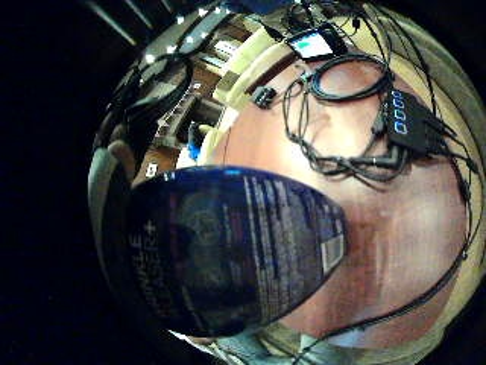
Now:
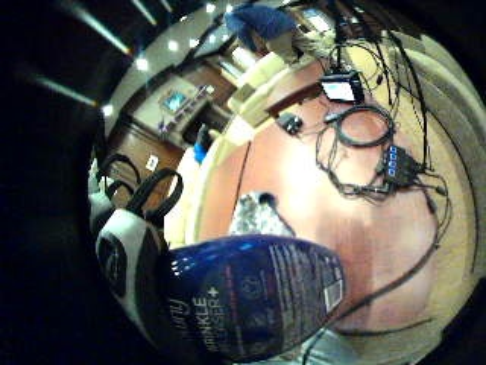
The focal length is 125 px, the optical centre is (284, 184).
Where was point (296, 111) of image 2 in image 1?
[270, 83]
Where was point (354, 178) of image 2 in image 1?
[340, 148]
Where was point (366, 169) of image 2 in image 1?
[358, 132]
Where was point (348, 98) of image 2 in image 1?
[325, 52]
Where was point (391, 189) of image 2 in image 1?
[402, 159]
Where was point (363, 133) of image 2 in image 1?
[348, 84]
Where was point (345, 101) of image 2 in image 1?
[322, 56]
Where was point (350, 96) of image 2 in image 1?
[327, 50]
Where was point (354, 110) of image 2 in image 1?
[334, 62]
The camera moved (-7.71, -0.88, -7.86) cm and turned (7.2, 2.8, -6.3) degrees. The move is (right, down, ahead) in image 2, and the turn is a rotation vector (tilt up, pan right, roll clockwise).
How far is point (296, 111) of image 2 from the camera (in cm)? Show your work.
Same point in image 1: (270, 83)
Lens distortion: too large to triangulate
Estimated depth ≈ 48.6 cm
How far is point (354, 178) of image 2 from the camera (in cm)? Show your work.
Same point in image 1: (340, 148)
Lens distortion: too large to triangulate
Estimated depth ≈ 23.2 cm
